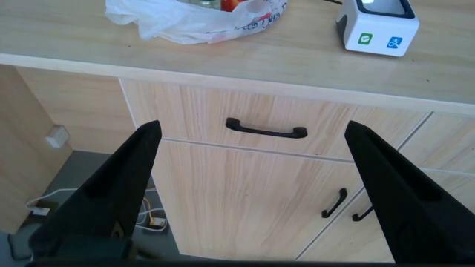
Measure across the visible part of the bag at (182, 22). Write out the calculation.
Real size ≈ 24.2 cm
Opposite edges: (113, 22), (273, 22)
Apparent size = 273 - 113 = 160 px
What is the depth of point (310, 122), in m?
0.360
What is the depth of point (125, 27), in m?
0.401
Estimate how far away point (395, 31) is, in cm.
35.8
